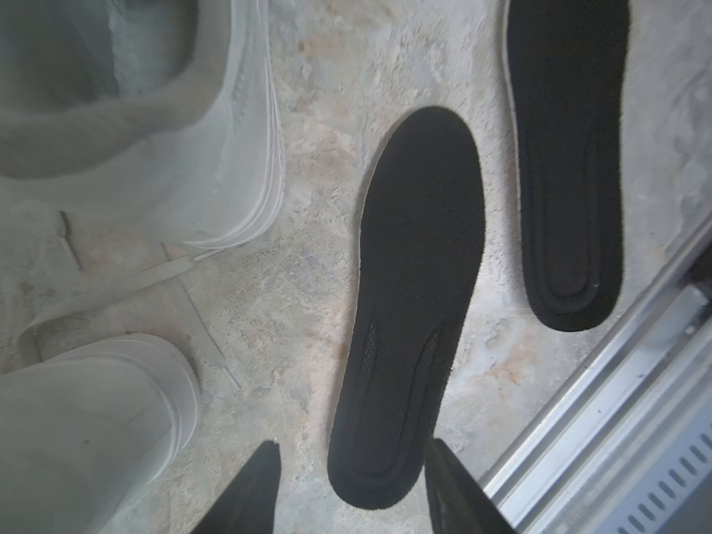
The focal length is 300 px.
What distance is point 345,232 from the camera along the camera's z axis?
182 mm

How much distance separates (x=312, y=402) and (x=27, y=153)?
16.6cm

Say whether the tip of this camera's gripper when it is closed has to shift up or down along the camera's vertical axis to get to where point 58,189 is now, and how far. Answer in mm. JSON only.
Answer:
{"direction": "up", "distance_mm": 71}

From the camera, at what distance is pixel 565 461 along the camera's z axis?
0.677 ft

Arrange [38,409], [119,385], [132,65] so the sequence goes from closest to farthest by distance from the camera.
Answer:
[38,409]
[119,385]
[132,65]

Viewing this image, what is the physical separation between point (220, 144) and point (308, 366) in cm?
13.2

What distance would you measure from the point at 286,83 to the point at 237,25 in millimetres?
81

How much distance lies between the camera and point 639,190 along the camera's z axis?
20.0cm

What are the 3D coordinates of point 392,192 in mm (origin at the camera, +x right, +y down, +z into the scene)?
(21, -41, 179)

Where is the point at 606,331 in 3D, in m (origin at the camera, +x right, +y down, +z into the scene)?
(0.172, 0.042, 0.204)

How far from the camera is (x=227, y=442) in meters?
0.18

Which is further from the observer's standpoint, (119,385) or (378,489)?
(378,489)

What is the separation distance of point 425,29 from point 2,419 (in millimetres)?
248

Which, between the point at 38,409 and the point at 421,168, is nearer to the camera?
the point at 38,409

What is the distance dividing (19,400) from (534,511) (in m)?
0.29

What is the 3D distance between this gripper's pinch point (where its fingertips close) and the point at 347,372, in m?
0.09

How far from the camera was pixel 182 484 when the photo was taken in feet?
0.60

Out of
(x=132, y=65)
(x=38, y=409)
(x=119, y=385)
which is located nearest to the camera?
(x=38, y=409)

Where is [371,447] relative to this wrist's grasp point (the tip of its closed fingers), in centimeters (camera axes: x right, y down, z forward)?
(1.0, 5.2, 9.1)

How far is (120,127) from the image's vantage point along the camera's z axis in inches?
2.69

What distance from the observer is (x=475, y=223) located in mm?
184

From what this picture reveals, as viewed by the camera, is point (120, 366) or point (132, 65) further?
point (132, 65)

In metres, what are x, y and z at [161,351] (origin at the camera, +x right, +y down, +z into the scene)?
(-0.105, 0.043, 0.159)

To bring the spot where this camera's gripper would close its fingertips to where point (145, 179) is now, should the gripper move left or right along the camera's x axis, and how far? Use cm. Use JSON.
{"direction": "left", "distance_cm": 5.2}

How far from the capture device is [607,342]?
204 millimetres

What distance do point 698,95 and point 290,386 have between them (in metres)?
0.32

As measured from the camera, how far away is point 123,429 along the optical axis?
0.392 ft
